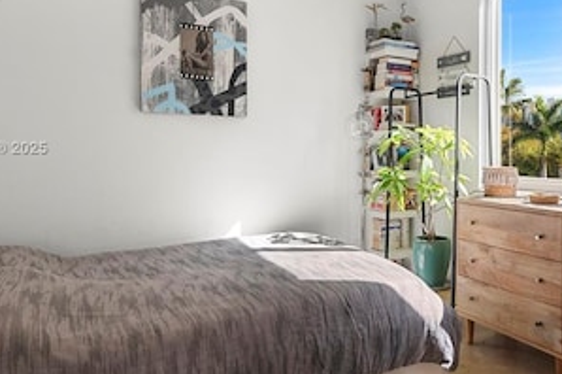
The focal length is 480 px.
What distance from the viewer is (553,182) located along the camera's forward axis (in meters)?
2.56

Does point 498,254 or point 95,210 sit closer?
point 498,254

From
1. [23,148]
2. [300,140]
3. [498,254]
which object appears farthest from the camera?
[300,140]

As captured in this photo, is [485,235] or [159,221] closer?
[485,235]

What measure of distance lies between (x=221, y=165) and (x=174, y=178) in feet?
0.97

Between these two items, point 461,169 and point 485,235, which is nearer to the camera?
point 485,235

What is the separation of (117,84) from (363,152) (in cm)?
172

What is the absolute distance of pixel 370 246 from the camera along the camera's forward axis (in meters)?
3.68

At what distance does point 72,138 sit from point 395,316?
2.10 meters

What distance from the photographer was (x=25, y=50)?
2.96m

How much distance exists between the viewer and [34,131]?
302cm

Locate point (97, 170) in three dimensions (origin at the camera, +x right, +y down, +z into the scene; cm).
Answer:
(-98, -11, 314)

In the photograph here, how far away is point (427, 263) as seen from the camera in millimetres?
3193

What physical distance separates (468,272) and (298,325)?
121 cm

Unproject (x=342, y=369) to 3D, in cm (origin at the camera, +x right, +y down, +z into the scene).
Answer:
(26, 69, 190)

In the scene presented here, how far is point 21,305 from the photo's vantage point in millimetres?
1900

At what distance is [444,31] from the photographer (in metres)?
3.28

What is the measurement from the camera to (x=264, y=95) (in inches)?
136

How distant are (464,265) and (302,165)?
1.44 metres

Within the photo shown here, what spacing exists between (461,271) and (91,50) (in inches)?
97.3

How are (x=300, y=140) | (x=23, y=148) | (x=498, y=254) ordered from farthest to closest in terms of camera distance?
(x=300, y=140), (x=23, y=148), (x=498, y=254)

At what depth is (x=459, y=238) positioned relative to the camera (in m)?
2.64

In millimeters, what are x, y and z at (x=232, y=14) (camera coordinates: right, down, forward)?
(-278, -1148, 3281)
